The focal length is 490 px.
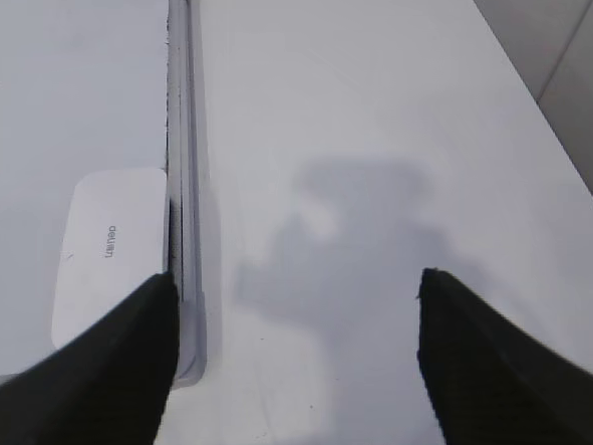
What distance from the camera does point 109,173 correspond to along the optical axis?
0.350 meters

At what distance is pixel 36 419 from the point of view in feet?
0.218

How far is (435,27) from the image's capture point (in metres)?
0.503

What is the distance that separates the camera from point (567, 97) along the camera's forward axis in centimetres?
72.7

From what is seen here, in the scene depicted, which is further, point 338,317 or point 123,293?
point 338,317

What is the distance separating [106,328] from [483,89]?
43.9 cm

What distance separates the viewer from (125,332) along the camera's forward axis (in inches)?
3.55

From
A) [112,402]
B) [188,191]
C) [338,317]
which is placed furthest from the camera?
[188,191]

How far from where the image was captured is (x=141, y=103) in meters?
0.432

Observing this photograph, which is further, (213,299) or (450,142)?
(450,142)

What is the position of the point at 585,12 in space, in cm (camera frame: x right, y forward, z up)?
(39.3, 65.8, 28.6)

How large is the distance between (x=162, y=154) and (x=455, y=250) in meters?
0.239

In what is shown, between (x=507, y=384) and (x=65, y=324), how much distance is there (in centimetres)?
26.5

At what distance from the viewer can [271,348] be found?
0.319 m

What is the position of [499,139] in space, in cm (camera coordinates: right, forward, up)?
(17.3, 41.7, 7.1)

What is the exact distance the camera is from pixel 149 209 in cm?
32.6

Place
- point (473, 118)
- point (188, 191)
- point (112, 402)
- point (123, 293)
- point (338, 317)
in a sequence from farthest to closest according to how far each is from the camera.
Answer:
point (473, 118)
point (188, 191)
point (338, 317)
point (123, 293)
point (112, 402)

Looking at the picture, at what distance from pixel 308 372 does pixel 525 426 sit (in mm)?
248

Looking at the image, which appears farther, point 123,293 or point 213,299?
point 213,299

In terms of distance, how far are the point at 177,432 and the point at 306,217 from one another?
0.167 m

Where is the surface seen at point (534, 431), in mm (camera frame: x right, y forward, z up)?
(33, 69, -29)

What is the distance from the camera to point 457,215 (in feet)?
1.230

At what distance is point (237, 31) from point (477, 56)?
24.1cm
